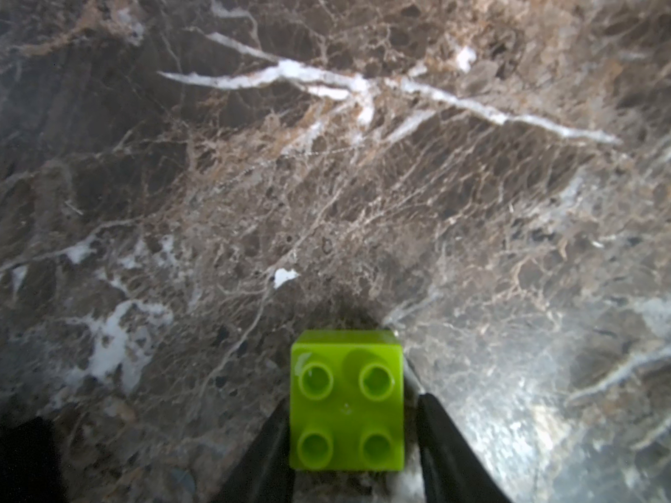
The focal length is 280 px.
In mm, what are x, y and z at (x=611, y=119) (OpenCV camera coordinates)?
(101, -45, 97)

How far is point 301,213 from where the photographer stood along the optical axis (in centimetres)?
10.4

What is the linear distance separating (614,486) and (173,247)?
168 millimetres

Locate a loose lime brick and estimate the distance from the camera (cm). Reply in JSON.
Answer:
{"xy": [346, 421], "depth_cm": 7.7}

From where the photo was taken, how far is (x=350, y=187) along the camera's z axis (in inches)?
4.05

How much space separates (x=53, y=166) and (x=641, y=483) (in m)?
0.230

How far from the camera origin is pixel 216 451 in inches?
3.98

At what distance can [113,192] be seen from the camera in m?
0.110

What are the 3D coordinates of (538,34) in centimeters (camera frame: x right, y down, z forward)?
(7.7, -7.6, 10.1)

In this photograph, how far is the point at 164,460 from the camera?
102mm

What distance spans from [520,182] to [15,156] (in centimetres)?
18.7

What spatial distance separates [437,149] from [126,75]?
12.0 centimetres

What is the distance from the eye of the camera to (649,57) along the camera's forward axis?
0.318 ft

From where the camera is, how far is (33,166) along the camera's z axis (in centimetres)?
11.3

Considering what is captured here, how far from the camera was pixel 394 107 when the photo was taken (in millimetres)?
103
